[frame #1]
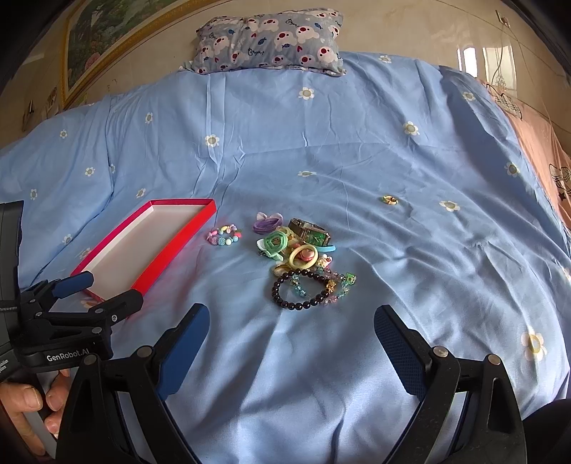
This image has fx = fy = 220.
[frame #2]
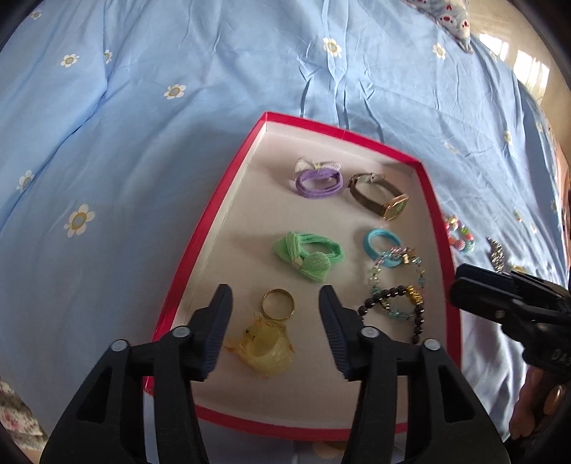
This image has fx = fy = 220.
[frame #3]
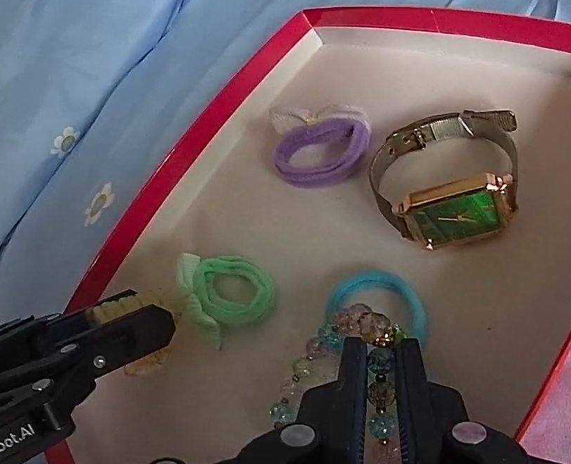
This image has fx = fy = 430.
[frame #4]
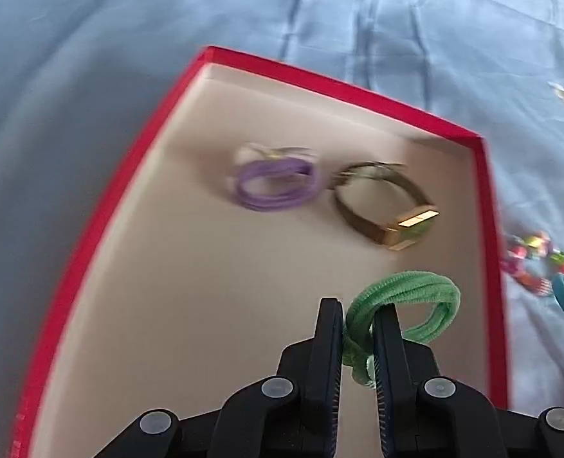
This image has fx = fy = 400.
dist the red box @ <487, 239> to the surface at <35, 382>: 251 mm
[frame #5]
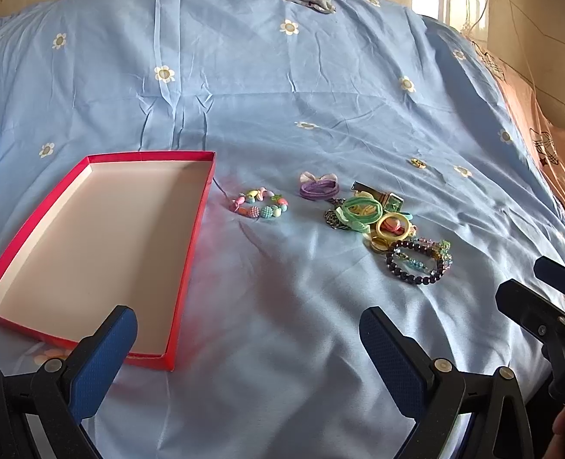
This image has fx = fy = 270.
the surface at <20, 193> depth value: 308 mm
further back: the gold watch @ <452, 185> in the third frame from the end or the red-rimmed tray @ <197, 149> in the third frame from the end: the red-rimmed tray
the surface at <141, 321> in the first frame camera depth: 213 mm
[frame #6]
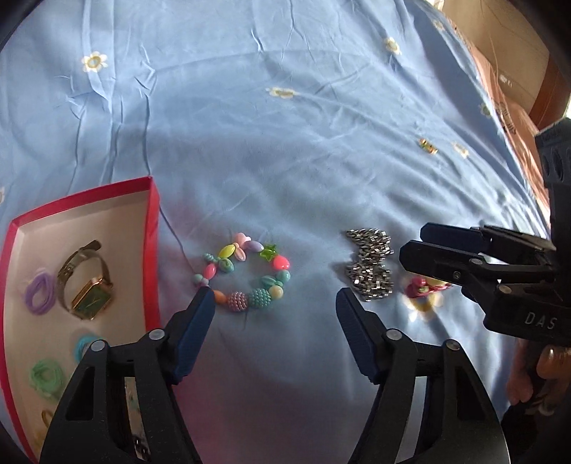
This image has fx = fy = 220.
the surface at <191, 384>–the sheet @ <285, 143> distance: 223 mm
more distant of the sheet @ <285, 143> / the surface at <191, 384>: the sheet @ <285, 143>
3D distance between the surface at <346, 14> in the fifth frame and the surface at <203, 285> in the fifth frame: 732 mm
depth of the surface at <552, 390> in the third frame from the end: 182 mm
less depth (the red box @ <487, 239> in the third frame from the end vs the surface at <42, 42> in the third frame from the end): the red box @ <487, 239> in the third frame from the end
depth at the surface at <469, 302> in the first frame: 169 mm
